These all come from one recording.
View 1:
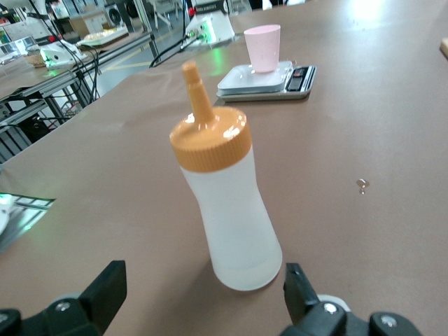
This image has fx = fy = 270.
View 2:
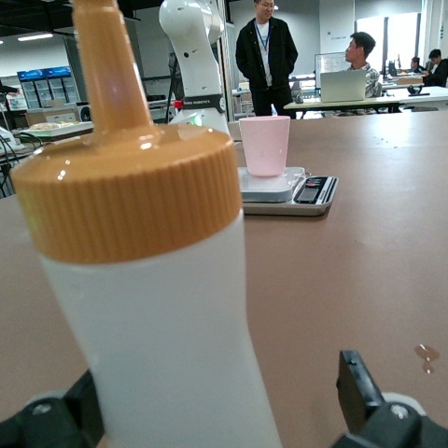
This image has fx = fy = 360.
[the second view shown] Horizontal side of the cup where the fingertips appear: left
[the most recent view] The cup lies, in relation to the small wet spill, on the left side of it in the image.
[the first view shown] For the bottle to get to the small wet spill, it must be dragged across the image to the right.
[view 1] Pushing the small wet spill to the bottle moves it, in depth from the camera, closer
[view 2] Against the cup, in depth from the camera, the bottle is closer.
